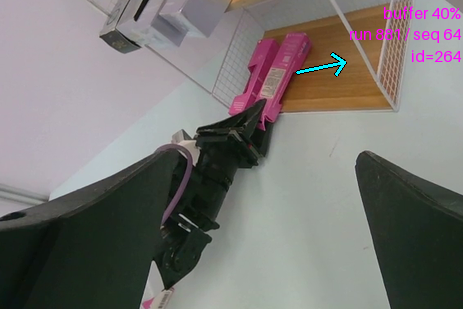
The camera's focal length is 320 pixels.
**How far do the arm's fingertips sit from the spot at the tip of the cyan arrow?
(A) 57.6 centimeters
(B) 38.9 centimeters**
B

